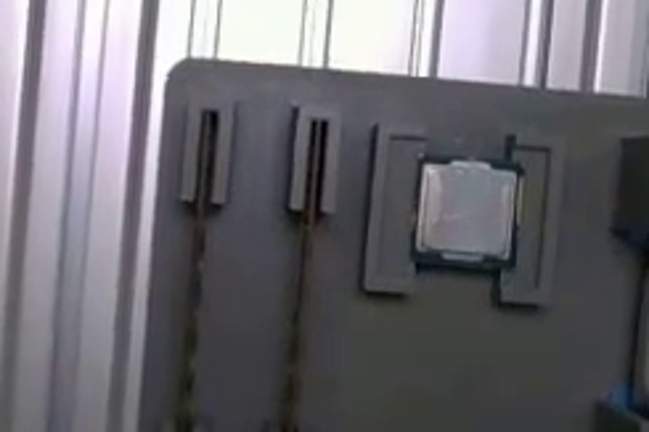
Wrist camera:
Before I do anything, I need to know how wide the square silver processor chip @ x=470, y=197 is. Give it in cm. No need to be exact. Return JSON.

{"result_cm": 3}

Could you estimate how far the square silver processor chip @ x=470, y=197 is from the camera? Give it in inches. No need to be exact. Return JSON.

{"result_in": 14}

